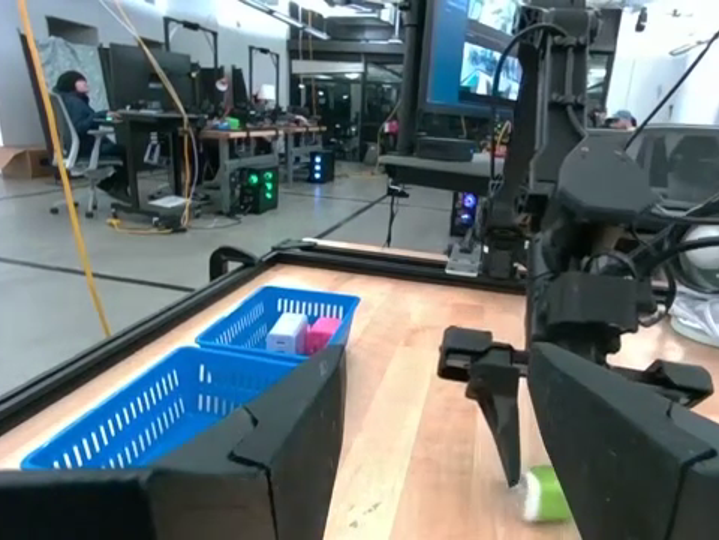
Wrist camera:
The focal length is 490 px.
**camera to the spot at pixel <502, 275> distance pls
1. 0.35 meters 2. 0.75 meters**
2

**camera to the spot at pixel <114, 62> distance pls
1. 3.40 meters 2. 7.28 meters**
1

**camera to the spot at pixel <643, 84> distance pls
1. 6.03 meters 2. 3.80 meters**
2

